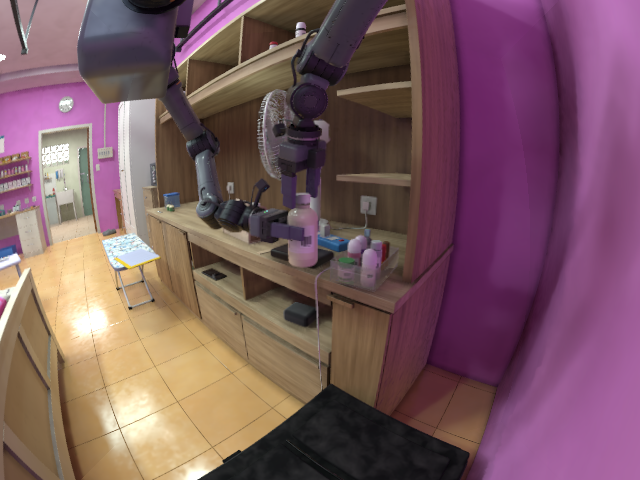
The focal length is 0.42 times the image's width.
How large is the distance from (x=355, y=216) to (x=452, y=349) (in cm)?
82.1

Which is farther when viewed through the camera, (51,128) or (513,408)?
(51,128)

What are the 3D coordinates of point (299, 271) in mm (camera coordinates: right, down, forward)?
(-60, 93, 782)

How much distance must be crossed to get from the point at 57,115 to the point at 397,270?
18.368ft

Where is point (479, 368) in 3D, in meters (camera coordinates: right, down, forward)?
(0.768, 0.619, 1.028)

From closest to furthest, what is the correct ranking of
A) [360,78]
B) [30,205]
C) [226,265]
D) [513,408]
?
1. [513,408]
2. [360,78]
3. [226,265]
4. [30,205]

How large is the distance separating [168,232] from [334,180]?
1138 mm

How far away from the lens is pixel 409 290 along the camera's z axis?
653 millimetres

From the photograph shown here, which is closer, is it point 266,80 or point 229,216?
point 229,216

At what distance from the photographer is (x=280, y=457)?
46.9 centimetres

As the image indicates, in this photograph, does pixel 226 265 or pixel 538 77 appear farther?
pixel 226 265

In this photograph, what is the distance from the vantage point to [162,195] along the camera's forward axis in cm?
199.1

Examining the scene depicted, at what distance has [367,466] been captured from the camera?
17.77 inches

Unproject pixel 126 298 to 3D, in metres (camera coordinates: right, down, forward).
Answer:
(-1.478, 0.447, 1.642)

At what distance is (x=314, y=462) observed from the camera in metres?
0.47

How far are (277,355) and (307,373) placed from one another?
0.538 ft

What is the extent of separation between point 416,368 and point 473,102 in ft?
3.76

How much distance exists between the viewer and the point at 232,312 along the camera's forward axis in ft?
3.75

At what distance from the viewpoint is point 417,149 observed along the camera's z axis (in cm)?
59.2

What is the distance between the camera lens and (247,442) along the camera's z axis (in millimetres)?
793

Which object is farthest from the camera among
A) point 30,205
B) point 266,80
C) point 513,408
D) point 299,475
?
point 30,205

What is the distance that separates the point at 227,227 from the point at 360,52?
2.732ft

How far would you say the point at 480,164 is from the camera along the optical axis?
2.902 feet
